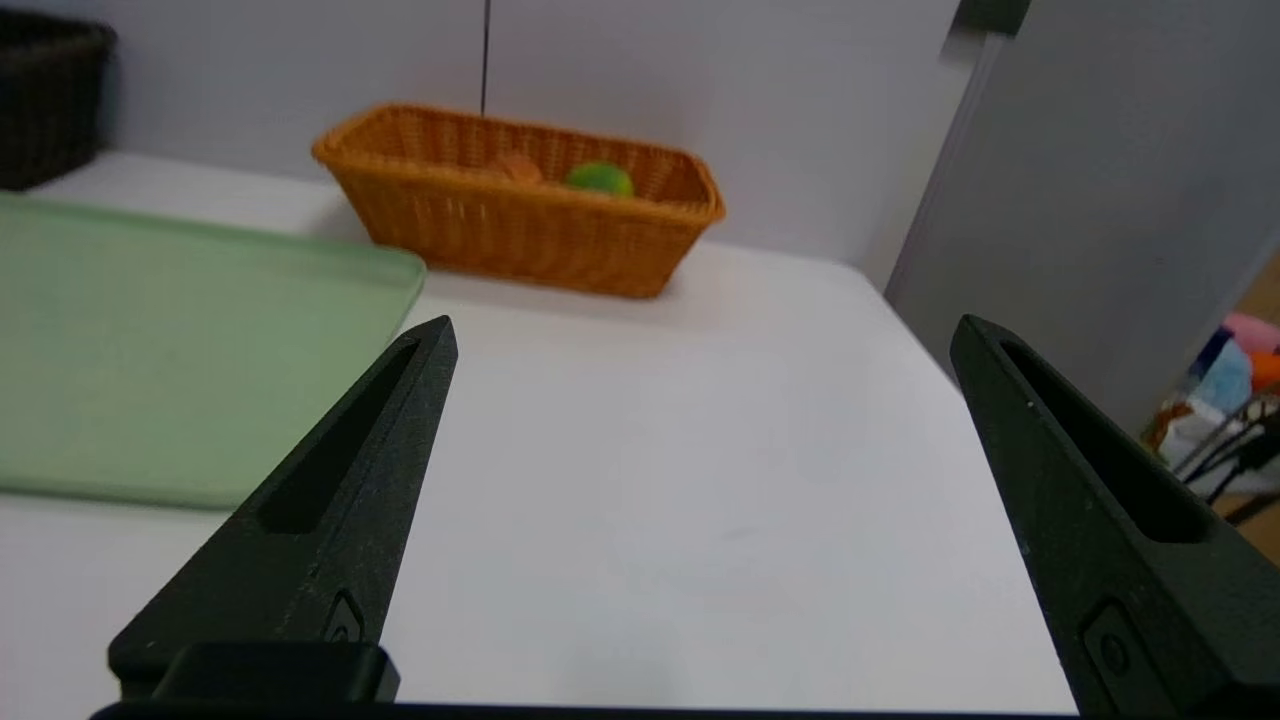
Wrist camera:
Lengthwise, the orange basket comes in at around 25.2 centimeters.
The distance from the camera to the orange basket is 46.1 centimeters.
